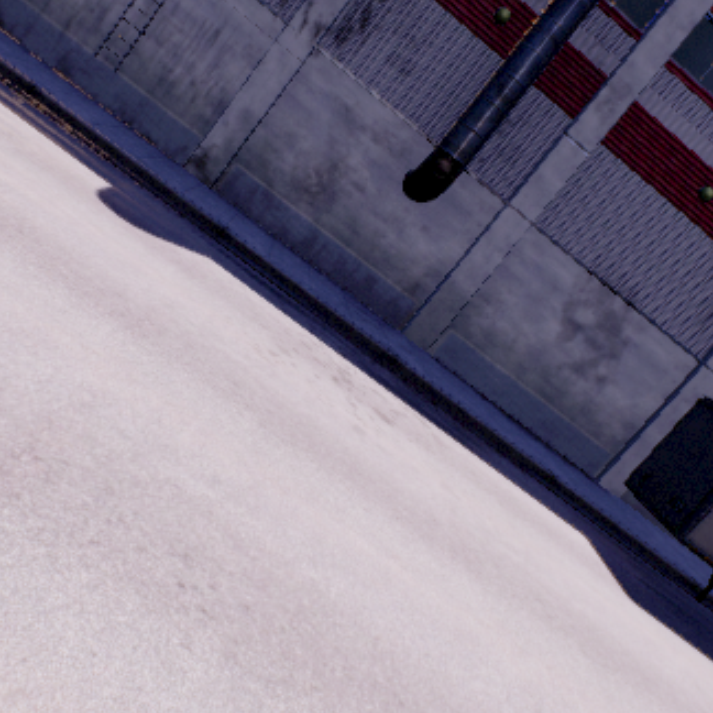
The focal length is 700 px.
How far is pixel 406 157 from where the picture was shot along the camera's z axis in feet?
65.3

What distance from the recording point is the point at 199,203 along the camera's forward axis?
633 inches

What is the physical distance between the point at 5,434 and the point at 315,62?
16.7 metres

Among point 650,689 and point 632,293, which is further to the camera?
point 632,293

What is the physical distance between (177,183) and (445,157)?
697 centimetres

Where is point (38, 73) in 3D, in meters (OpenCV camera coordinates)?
(-7.64, -6.81, 16.01)

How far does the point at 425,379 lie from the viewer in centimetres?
1694

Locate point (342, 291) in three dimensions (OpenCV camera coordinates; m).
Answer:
(-0.44, -1.94, 20.11)

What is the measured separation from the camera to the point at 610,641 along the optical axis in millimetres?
10522

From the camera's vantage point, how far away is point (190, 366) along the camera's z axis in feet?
26.5

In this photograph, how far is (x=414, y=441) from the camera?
1243 centimetres

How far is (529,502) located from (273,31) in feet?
45.2

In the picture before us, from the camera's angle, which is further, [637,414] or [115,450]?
[637,414]

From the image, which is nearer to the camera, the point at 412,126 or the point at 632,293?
the point at 412,126

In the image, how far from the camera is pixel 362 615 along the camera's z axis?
6138 mm

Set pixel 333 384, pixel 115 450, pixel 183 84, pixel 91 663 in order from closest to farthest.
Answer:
1. pixel 91 663
2. pixel 115 450
3. pixel 333 384
4. pixel 183 84

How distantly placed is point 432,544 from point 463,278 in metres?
13.1

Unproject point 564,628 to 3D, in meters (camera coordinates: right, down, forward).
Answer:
(2.66, 3.45, 9.58)

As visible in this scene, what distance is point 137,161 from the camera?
1502cm

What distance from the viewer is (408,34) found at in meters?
18.9

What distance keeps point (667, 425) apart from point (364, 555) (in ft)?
60.1

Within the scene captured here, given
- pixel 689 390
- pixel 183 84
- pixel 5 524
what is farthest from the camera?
pixel 689 390

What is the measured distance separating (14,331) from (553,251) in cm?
1775
